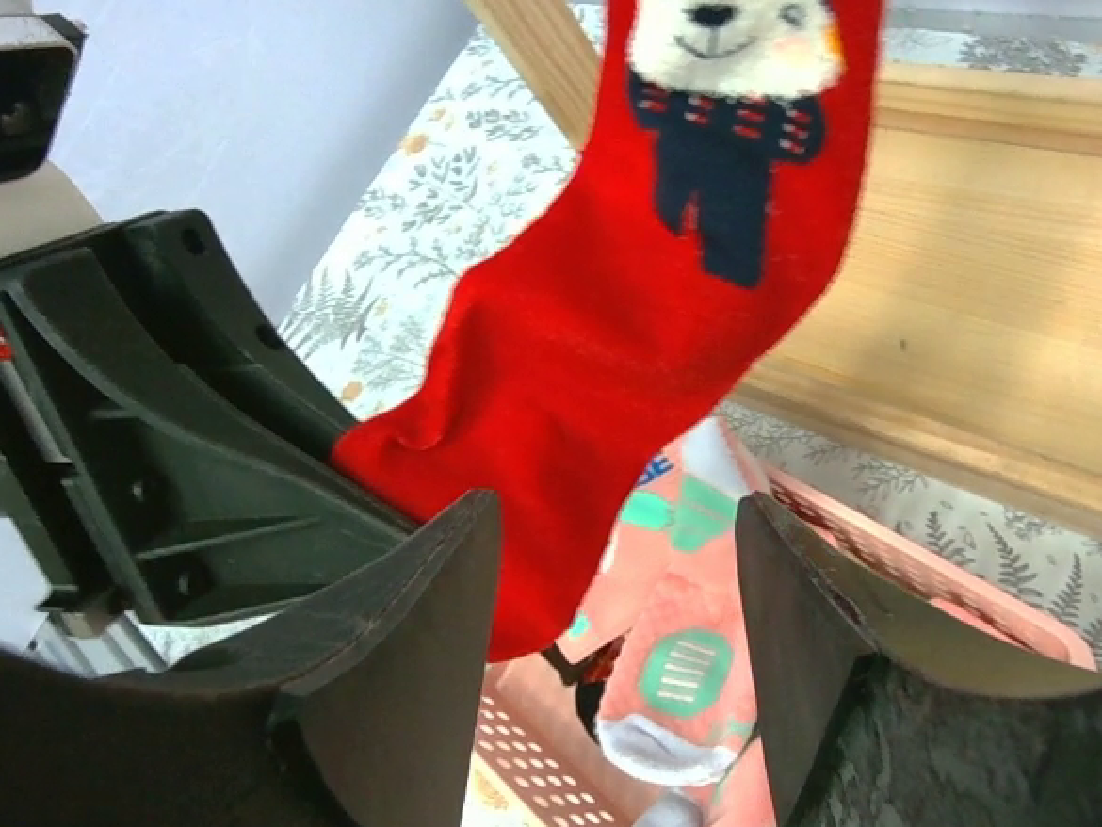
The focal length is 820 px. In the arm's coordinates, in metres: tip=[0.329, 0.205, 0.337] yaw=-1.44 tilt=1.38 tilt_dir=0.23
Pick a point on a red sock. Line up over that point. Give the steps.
Red sock: pixel (611, 324)
Going straight down, the gripper lands at: (914, 715)
Error right in the image ≈ -0.008 m
Error up in the image ≈ 0.052 m
Image right, in the arm's axes = (cos(yaw), sin(yaw)) = (cos(-1.44), sin(-1.44)) = (0.130, -0.991)
Image up, in the arm's axes = (-sin(yaw), cos(yaw)) = (0.991, 0.130)
Move = error right · image right + error up · image up = -0.008 · (0.130, -0.991) + 0.052 · (0.991, 0.130) = (0.050, 0.015) m
New position = tip + move = (0.329, 0.205) + (0.050, 0.015) = (0.379, 0.220) m
Length of the move = √(0.050² + 0.015²) = 0.052 m
Lined up before the move (within 0.02 m)? 0.052 ≥ 0.02, so no
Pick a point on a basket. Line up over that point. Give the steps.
Basket: pixel (545, 767)
Going straight down, the gripper lands at: (914, 715)
Error right in the image ≈ -0.198 m
Error up in the image ≈ -0.019 m
Image right, in the arm's axes = (cos(yaw), sin(yaw)) = (cos(-1.44), sin(-1.44)) = (0.130, -0.991)
Image up, in the arm's axes = (-sin(yaw), cos(yaw)) = (0.991, 0.130)
Move = error right · image right + error up · image up = -0.198 · (0.130, -0.991) + (-0.019) · (0.991, 0.130) = (-0.045, 0.194) m
New position = tip + move = (0.329, 0.205) + (-0.045, 0.194) = (0.284, 0.399) m
Length of the move = √((-0.045)² + 0.194²) = 0.199 m
Lined up before the move (within 0.02 m)? 0.199 ≥ 0.02, so no
